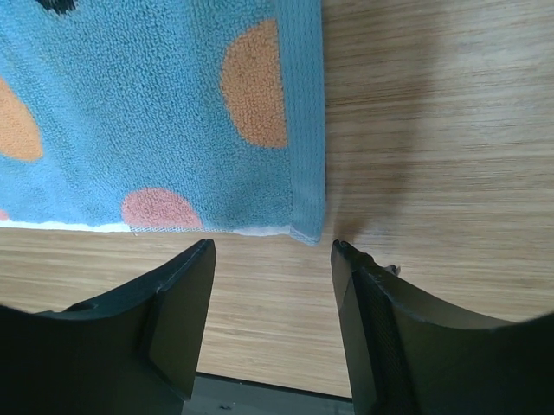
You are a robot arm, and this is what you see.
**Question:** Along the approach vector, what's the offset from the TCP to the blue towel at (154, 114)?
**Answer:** approximately 29 millimetres

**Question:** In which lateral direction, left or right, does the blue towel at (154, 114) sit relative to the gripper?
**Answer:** left

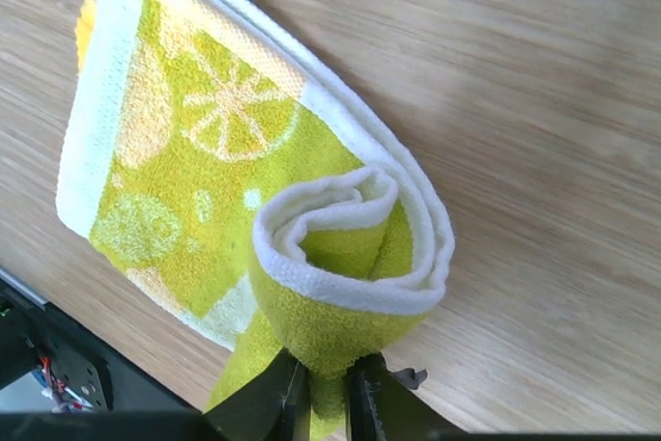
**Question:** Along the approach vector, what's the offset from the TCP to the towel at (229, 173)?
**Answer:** approximately 53 millimetres

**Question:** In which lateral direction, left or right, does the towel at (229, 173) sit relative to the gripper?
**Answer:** left

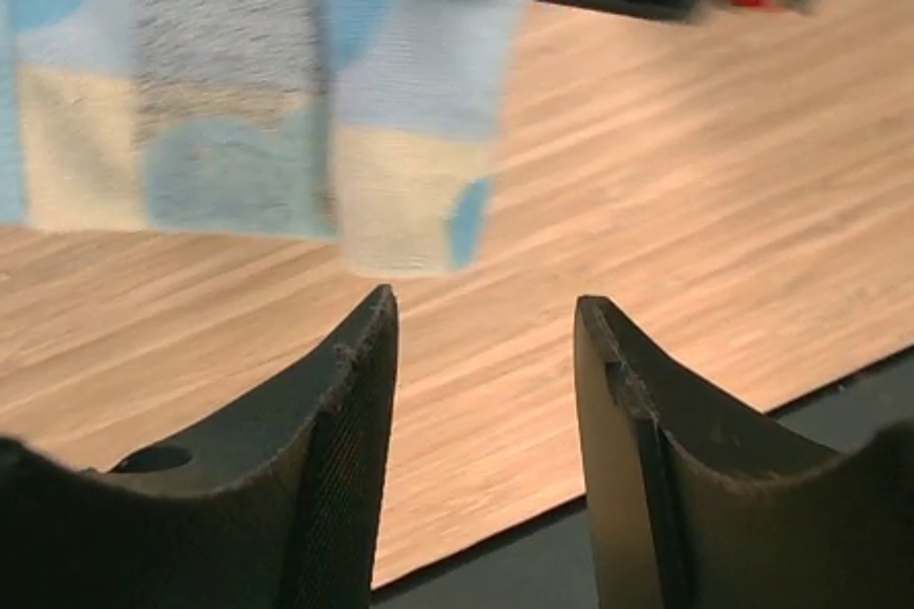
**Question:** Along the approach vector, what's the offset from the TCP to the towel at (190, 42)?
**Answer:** approximately 90 millimetres

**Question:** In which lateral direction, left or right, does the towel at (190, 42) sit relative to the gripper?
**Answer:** left

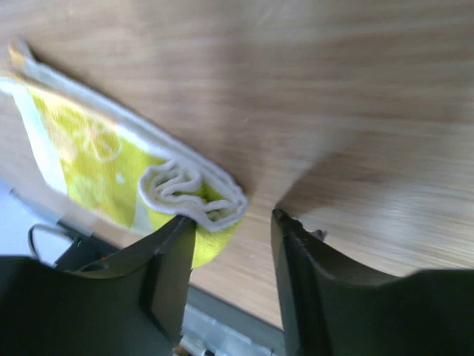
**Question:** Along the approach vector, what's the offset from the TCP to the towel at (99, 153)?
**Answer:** approximately 41 millimetres

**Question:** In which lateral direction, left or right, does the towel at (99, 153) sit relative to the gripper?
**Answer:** left

